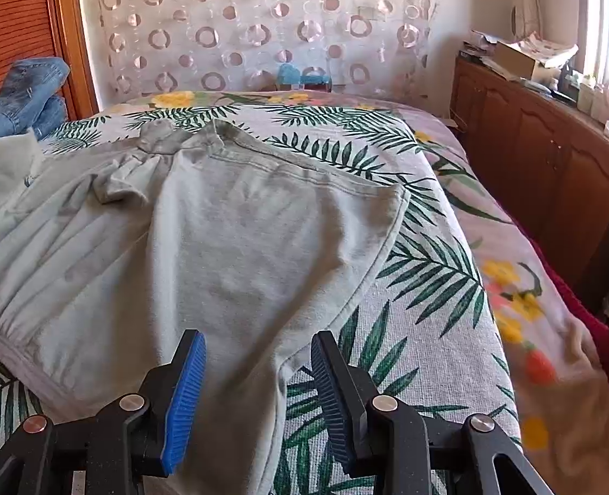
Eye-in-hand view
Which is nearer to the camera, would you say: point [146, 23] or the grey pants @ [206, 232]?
The grey pants @ [206, 232].

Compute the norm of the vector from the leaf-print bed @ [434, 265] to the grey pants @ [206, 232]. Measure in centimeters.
About 11.1 centimetres.

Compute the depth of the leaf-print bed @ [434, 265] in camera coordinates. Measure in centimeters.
About 15.4 centimetres.

